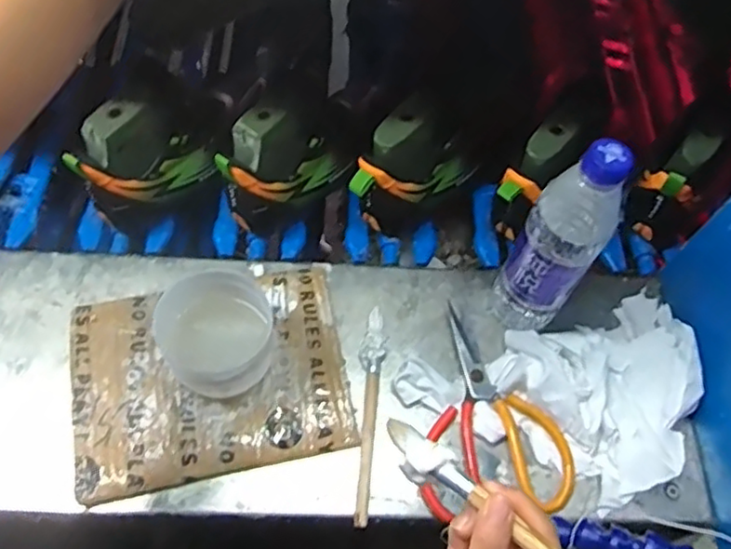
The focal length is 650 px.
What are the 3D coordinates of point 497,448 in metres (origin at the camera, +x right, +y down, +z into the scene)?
(0.118, 0.156, 0.581)

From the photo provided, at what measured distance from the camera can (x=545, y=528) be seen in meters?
0.346

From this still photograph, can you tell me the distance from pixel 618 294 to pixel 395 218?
24.4cm

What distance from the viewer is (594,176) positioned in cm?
44.8

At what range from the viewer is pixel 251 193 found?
62.8 cm

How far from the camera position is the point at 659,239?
0.747 m

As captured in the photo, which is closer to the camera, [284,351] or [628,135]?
[284,351]

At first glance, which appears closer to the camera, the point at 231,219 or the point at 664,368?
the point at 664,368

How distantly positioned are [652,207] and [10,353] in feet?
2.140

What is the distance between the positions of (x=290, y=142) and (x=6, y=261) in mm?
297

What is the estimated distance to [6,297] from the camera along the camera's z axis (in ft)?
1.987

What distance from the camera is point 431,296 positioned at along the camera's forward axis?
2.112ft

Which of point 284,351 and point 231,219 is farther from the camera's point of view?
point 231,219

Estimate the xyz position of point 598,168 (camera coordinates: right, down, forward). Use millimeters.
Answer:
(160, -72, 444)

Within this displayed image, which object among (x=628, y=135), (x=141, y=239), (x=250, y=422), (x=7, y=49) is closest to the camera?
(x=7, y=49)

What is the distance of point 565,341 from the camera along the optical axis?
622 millimetres

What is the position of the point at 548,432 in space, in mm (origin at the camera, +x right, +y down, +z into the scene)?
(161, 139, 571)

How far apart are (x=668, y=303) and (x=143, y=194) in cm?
53.1

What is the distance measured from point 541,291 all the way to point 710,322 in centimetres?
16.7

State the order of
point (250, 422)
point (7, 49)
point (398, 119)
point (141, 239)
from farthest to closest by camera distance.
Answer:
point (141, 239) → point (398, 119) → point (250, 422) → point (7, 49)

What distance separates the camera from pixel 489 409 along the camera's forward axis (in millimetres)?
580

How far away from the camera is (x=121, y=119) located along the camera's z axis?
1.936 ft

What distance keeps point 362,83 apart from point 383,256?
236 mm
